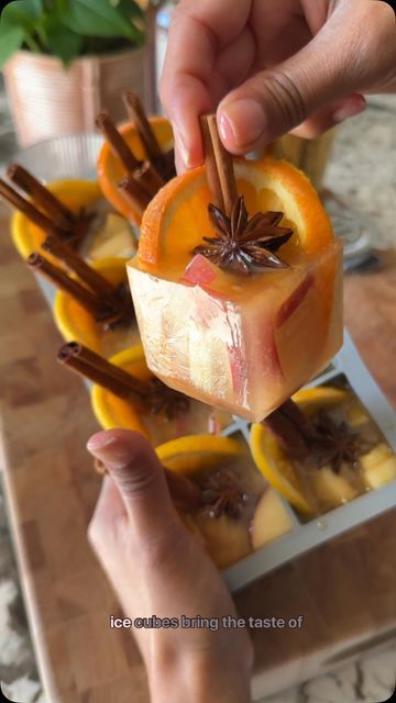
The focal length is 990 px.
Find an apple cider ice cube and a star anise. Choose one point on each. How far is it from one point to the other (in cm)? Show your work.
Apple cider ice cube: pixel (238, 288), depth ≈ 27.7 cm
Star anise: pixel (244, 238), depth ≈ 28.1 cm
Offset across the image ≈ 1.4 cm
Depth offset = 28.1 - 27.7 = 0.4 cm
Distance = √(offset across the image² + depth offset²) = √(1.4² + 0.4²) = 1.5 cm
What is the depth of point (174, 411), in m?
0.402
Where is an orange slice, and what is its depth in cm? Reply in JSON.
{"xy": [260, 194], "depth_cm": 29.5}
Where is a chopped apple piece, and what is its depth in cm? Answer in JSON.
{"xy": [270, 520], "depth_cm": 36.3}
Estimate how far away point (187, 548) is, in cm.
34.7
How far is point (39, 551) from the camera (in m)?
0.385
